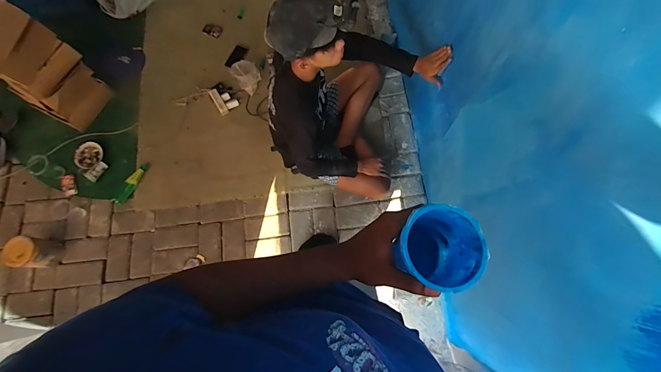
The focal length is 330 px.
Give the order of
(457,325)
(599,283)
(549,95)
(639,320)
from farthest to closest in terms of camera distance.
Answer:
(457,325) > (549,95) > (599,283) > (639,320)

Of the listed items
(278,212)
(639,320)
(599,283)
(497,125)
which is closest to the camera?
(639,320)

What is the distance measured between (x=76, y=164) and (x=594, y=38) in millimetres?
2042

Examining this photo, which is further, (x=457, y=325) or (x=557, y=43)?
(x=457, y=325)

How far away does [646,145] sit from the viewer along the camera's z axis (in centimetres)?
48.1

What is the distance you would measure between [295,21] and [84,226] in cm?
152.4

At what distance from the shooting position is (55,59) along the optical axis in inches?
57.14

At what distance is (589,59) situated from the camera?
1.844ft

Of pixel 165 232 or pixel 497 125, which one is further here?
pixel 165 232

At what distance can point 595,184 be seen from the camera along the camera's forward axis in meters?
0.581

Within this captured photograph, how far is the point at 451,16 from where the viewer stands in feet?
3.636

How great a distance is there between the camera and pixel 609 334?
58.8cm

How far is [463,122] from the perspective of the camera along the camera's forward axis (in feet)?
3.592

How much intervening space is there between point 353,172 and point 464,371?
870 mm

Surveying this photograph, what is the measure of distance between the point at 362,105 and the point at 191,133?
899 mm

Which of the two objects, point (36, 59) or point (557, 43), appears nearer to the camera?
point (557, 43)

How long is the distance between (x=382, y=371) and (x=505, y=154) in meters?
0.744

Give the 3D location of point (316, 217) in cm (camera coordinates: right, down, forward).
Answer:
(-6.5, 15.1, 156.9)

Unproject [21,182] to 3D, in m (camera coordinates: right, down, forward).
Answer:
(-1.546, -0.015, 1.650)

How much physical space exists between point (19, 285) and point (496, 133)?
6.799 feet

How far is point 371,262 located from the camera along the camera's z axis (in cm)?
43.0

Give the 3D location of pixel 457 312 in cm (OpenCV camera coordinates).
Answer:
(53.0, 52.8, 137.6)

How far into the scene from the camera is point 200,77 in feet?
5.775
